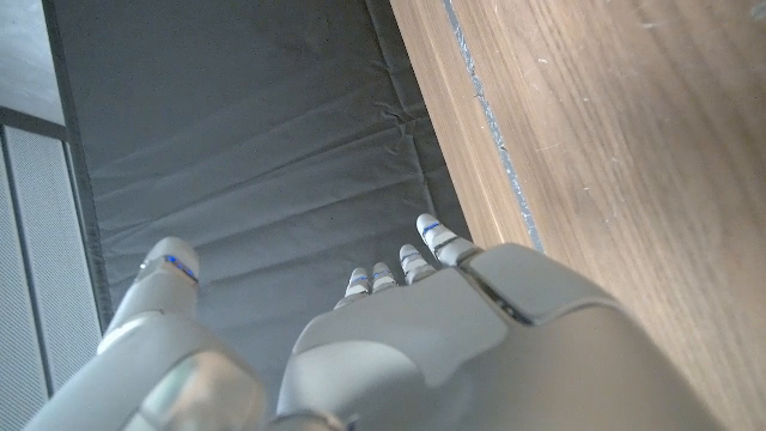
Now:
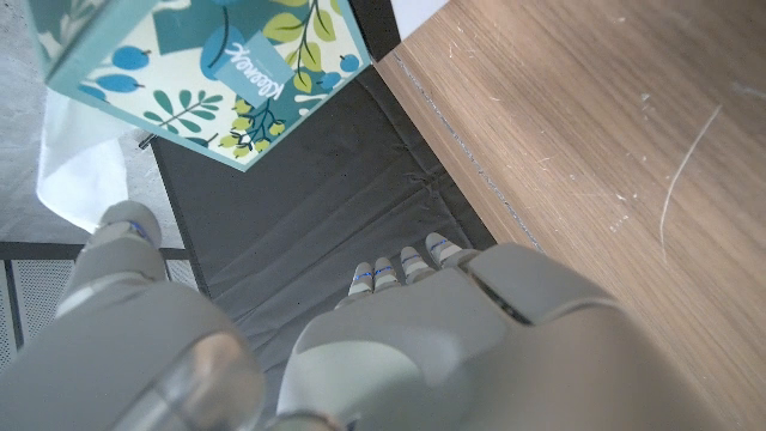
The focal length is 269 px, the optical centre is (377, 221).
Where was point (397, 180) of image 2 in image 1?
[366, 107]
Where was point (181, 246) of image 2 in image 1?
[58, 119]
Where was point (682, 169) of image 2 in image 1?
out of view
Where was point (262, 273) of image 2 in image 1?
[169, 180]
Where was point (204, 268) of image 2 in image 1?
[87, 153]
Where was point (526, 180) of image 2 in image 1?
[568, 87]
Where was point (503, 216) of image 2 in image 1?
[488, 173]
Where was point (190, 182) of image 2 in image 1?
[85, 29]
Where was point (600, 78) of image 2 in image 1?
out of view
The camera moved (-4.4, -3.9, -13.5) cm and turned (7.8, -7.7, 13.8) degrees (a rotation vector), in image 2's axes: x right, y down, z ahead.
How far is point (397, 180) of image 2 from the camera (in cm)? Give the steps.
Same point in image 1: (366, 107)
Lens distortion: small, but non-square pixels can throw off triangulation
Estimated depth ~ 74.3 cm
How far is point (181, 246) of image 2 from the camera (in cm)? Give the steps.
Same point in image 1: (58, 119)
Lens distortion: small, but non-square pixels can throw off triangulation
Estimated depth ~ 92.5 cm
